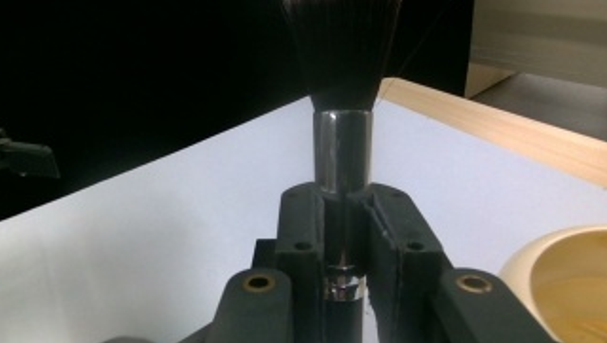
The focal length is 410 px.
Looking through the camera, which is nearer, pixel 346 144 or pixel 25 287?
pixel 346 144

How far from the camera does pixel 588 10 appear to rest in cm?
126.6

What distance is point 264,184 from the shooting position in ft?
1.44

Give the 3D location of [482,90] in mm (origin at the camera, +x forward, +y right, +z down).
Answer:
(1967, 851, -386)

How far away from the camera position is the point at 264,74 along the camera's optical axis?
0.92 meters

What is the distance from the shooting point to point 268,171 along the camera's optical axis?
460 millimetres

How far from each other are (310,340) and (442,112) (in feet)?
1.69

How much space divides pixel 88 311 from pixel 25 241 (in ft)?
0.54

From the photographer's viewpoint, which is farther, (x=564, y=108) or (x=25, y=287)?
(x=564, y=108)

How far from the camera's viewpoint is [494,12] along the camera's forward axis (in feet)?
4.99

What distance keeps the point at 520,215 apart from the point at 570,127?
150.1cm

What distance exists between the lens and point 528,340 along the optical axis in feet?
0.17

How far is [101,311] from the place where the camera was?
0.32 meters

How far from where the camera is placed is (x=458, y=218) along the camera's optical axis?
339mm

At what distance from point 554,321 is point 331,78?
19.7 centimetres

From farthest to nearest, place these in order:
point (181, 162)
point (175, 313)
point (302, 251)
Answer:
point (181, 162)
point (175, 313)
point (302, 251)

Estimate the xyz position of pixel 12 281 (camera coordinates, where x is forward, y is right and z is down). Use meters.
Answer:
(0.379, -0.274, 0.104)

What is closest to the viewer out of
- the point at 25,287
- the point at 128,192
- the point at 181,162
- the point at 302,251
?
the point at 302,251

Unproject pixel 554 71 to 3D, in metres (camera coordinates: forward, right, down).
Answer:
(1.427, 0.867, -0.346)

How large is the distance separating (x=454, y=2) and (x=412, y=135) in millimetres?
922

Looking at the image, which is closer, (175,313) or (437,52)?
(175,313)

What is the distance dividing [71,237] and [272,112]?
0.30 metres

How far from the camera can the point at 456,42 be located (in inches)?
50.27
